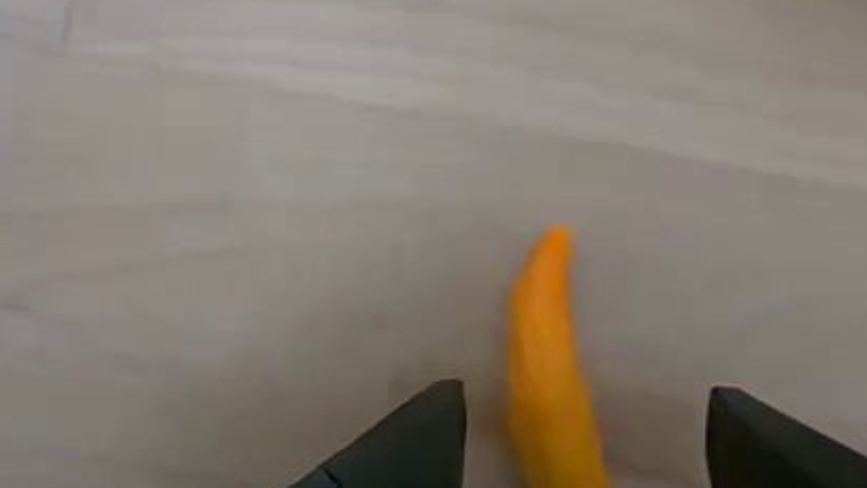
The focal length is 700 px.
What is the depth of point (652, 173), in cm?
13.2
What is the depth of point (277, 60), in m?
0.124
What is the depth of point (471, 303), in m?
0.127
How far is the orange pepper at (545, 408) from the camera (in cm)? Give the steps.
Physical size ≈ 1.5 cm
Endpoints: (505, 415), (591, 402)
Apparent size = √((591 - 505)² + (415 - 402)²) = 87 px
Distance = focal length · physical size / apparent size = 700 · 1.5 / 87 = 12.1 cm
